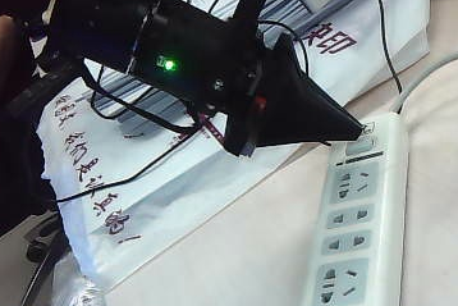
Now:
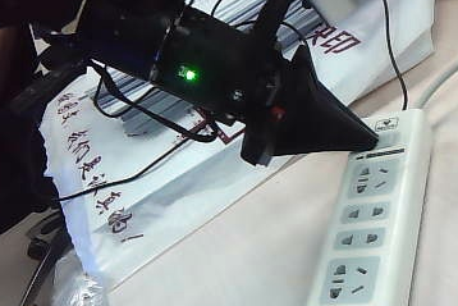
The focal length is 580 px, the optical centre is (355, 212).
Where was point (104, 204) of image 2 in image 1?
[101, 205]
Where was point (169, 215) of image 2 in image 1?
[166, 216]
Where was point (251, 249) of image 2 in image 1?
[248, 249]
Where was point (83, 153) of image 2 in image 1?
[81, 154]
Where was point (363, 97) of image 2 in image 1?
[360, 97]
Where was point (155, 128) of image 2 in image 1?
[152, 129]
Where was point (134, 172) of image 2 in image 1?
[132, 173]
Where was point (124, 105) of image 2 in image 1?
[121, 107]
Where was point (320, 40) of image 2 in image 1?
[316, 40]
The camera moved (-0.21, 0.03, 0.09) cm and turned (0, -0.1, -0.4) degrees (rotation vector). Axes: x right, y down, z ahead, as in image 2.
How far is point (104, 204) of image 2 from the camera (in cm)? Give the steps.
Match in image 1: (101, 205)
Lens distortion: small
With the camera's turn undone = (101, 205) rotated by (0, 0.1, 0.4) degrees = (102, 203)
Shift in x = 102 − 104 = -2 px, too small to triangulate
Depth ≈ 54.6 cm
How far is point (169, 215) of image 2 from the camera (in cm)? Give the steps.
Match in image 1: (166, 216)
Lens distortion: small
With the camera's turn undone = (166, 216) rotated by (0, 0.1, 0.4) degrees = (167, 215)
Shift in x = 167 − 169 = -2 px, too small to triangulate
Depth ≈ 51.9 cm
